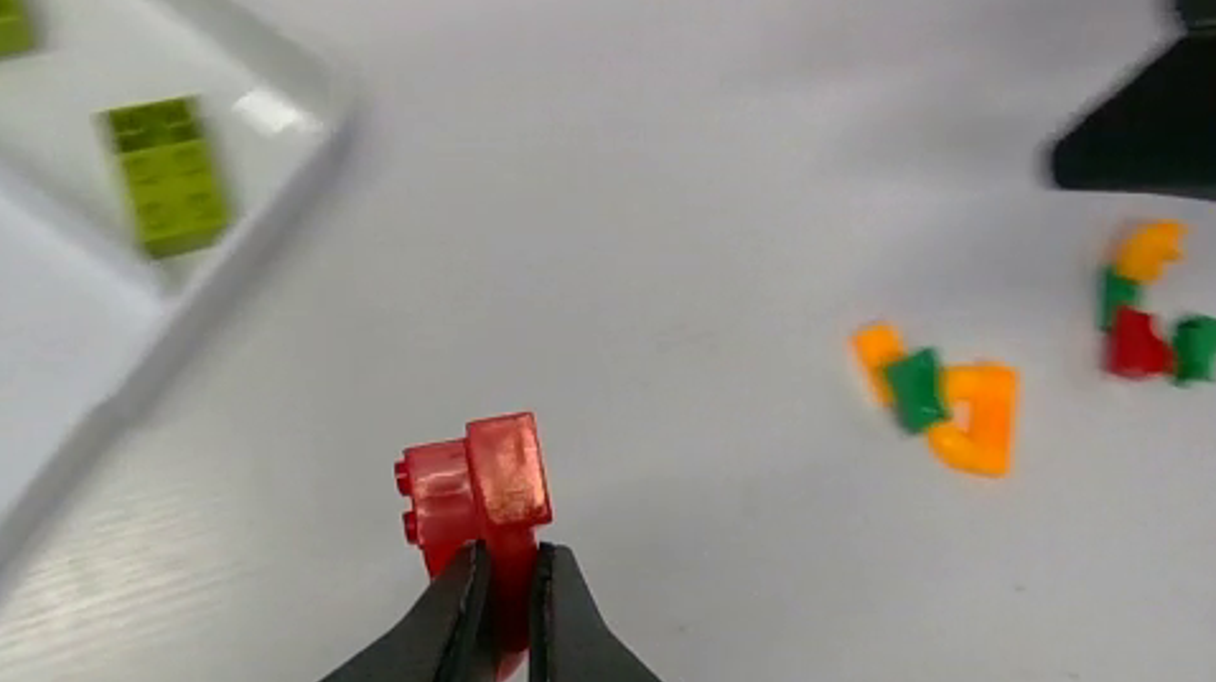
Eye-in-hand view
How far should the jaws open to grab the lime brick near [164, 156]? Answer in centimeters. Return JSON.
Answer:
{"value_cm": 3.0}
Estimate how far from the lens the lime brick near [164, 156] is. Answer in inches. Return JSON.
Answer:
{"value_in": 13.1}
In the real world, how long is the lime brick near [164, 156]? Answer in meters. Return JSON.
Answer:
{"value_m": 0.052}
